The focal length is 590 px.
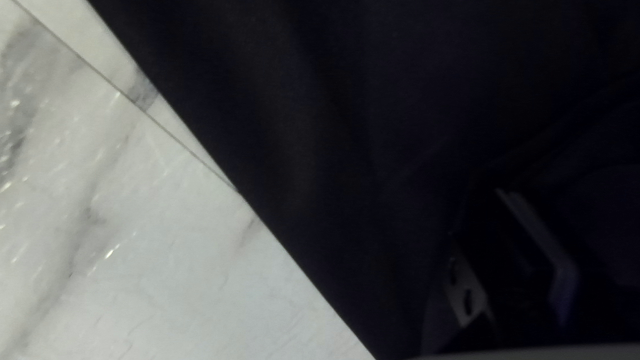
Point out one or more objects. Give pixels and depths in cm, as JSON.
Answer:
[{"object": "shirt", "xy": [368, 83], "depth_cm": 18.3}]

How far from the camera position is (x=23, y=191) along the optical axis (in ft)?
0.531

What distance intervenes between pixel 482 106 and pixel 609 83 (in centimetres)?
4.5

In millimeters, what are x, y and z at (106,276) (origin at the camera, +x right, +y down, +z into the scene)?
(-69, 31, 182)

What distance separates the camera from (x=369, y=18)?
6.88 inches

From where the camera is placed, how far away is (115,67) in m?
0.157

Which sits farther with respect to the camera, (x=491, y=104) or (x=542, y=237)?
(x=491, y=104)

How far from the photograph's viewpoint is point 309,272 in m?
0.201

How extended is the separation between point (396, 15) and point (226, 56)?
0.168 ft

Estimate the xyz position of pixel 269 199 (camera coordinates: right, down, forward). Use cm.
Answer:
(-1.6, 0.6, 18.6)

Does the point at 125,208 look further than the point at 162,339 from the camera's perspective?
No

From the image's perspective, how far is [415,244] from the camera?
0.681 ft

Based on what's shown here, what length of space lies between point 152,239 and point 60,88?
0.054 m

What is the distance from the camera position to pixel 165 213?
0.180 meters

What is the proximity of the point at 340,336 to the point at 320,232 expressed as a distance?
53 mm

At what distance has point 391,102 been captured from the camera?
188mm

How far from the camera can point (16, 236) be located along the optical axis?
16.7cm
